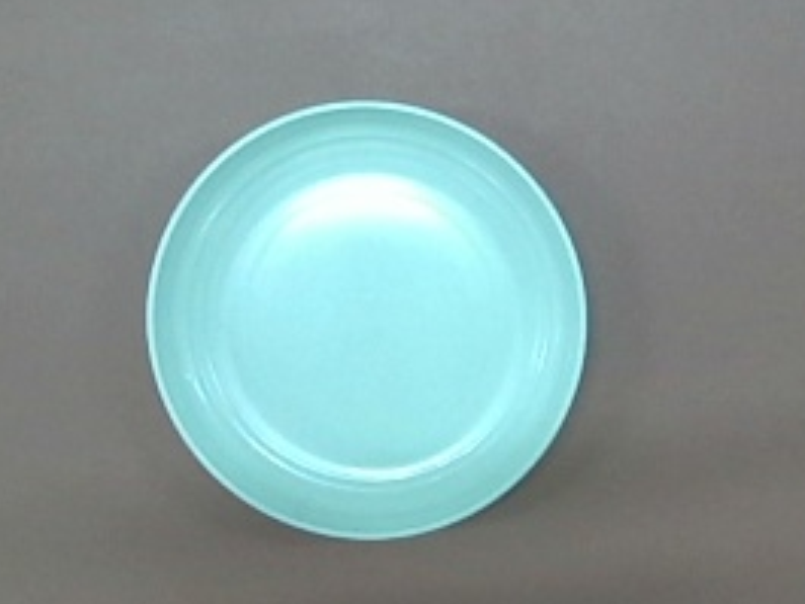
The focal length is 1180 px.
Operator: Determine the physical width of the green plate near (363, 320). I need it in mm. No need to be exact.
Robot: Approx. 196 mm.
